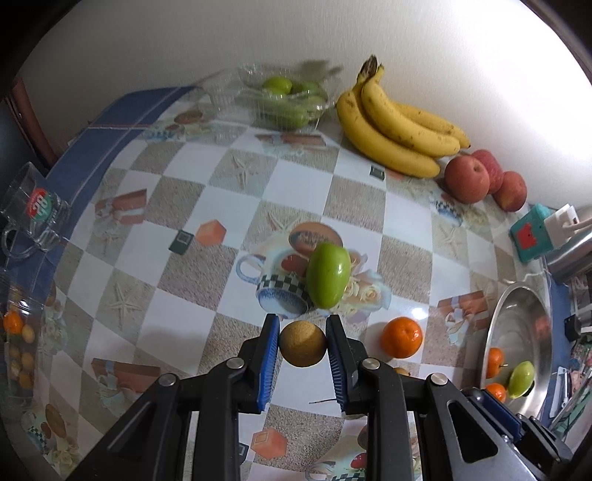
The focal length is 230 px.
the round tan-brown fruit at (302, 349) z distance from camera: 10.6 cm
farther from camera (pixel (156, 103) vs the bright orange mandarin at (402, 337)): pixel (156, 103)
nearer the camera, the glossy green oval fruit at (328, 274) or pixel (467, 235): the glossy green oval fruit at (328, 274)
depth of pixel (216, 256): 20.4 cm
pixel (416, 226) depth: 24.0 cm
pixel (346, 221) distance from viewpoint: 23.2 cm
